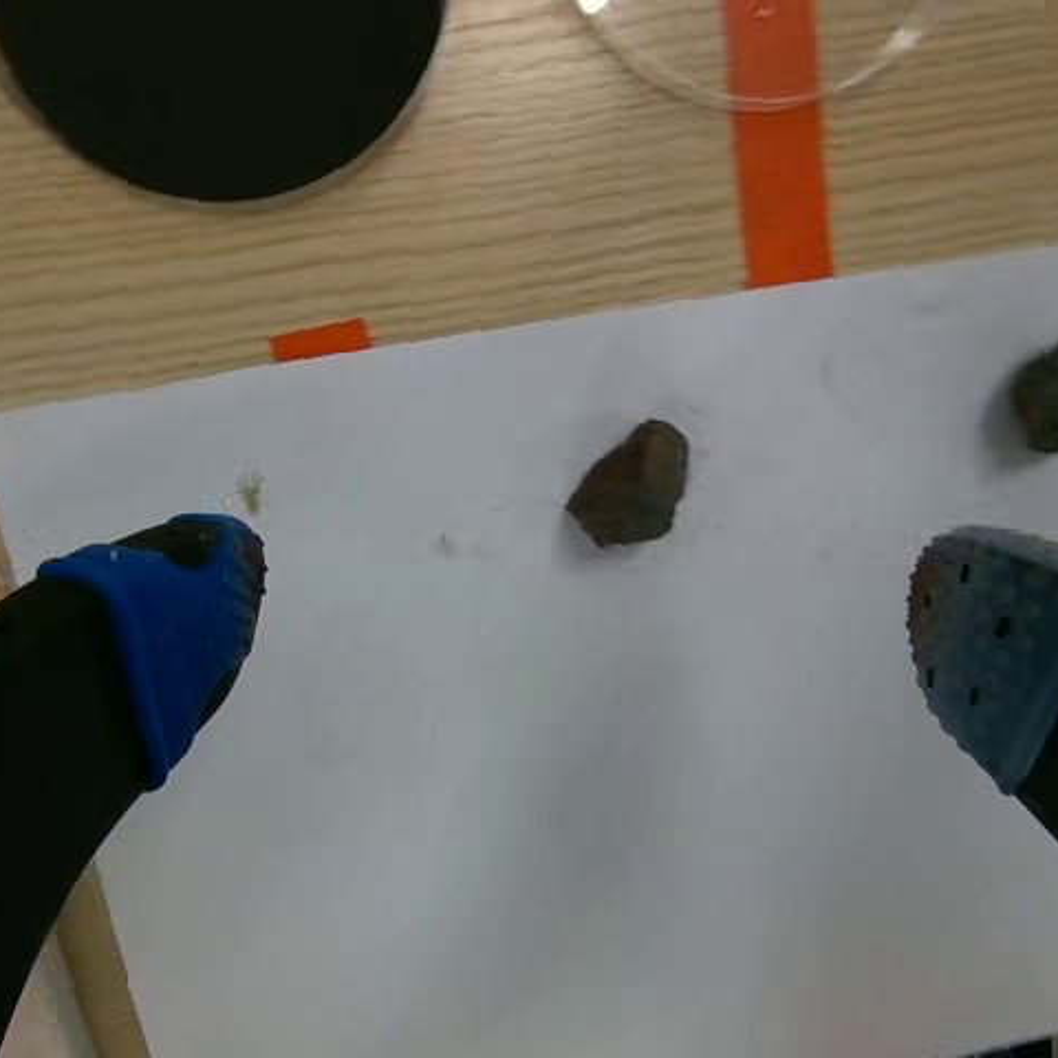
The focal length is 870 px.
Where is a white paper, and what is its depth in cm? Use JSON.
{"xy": [547, 838], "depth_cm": 21.3}
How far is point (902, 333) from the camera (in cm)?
19.8
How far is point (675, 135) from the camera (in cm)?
18.2
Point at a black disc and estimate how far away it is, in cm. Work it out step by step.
Location: (217, 67)
Edge pixels: (20, 102), (413, 102)
Size in the image = 413 - 20 = 393 px
Real size ≈ 7.5 cm
Depth = focal length · real size / size in the image = 870 · 7.5 / 393 = 16.6 cm
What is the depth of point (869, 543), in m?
0.208
